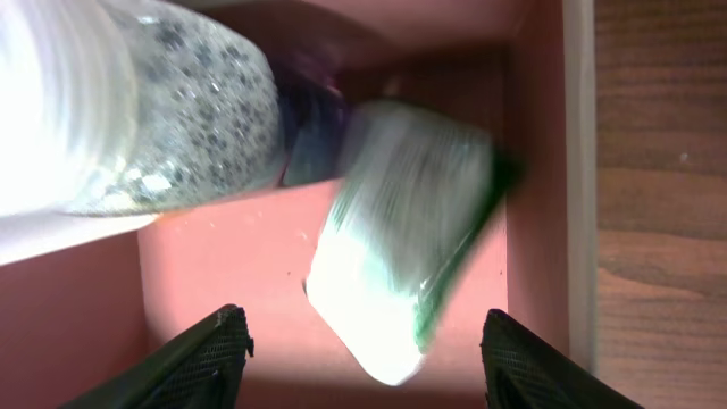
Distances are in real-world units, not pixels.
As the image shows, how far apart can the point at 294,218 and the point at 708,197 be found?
16.9 cm

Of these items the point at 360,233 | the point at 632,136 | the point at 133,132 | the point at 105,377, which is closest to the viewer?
the point at 133,132

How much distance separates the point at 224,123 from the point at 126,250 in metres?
0.156

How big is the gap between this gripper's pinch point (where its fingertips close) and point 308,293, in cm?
8.7

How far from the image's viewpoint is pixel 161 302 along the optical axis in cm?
19.6

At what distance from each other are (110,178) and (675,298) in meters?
0.192

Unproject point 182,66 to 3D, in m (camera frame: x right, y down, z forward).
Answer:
(-0.031, -0.024, 0.064)

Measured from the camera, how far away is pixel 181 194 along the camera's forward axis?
6.9 cm

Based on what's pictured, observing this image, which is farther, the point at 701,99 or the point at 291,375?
the point at 291,375

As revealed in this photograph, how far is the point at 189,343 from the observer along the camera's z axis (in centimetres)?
7.4

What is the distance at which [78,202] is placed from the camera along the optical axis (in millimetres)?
61

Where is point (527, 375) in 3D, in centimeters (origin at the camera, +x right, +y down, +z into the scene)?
(3.2, 3.3, 7.0)

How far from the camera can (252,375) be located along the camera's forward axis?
0.618 feet

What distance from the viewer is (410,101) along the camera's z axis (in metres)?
0.158

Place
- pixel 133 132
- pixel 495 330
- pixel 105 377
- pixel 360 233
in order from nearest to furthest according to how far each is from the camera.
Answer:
pixel 133 132, pixel 495 330, pixel 360 233, pixel 105 377

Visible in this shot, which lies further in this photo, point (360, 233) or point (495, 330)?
point (360, 233)

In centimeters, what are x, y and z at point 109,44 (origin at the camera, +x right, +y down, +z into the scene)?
(-3.8, -2.4, 5.5)

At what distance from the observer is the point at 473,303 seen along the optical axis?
0.161 m

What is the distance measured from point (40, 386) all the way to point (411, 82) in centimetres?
19.2

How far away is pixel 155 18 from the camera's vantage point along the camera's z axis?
0.062 m

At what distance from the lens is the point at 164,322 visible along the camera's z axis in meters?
0.196

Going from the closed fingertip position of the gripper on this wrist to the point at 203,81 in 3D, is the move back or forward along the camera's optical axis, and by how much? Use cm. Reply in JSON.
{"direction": "back", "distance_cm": 2.9}

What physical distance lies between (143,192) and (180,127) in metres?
0.013

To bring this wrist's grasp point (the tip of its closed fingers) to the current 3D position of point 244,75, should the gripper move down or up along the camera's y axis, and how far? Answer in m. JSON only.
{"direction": "up", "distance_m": 0.060}

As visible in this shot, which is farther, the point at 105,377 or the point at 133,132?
the point at 105,377

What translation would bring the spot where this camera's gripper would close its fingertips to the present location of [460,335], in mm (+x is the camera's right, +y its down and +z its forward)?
(45, 24, 68)

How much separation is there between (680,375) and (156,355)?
0.625ft
